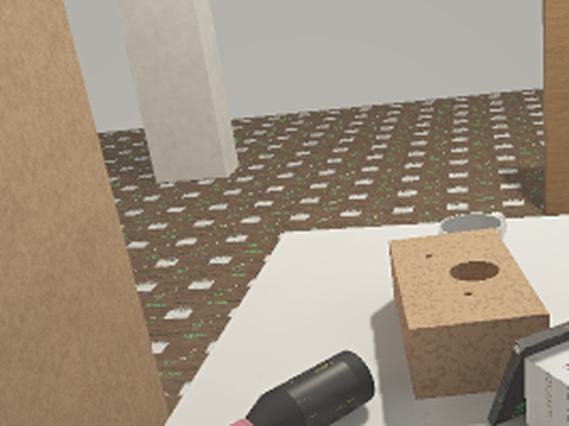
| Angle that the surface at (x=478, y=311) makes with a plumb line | 88° |
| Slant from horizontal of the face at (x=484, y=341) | 90° |
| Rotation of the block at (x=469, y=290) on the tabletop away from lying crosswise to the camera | 87° |
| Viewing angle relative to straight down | 72° |
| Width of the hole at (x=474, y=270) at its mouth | 5cm |
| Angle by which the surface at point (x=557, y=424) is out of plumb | 0° |
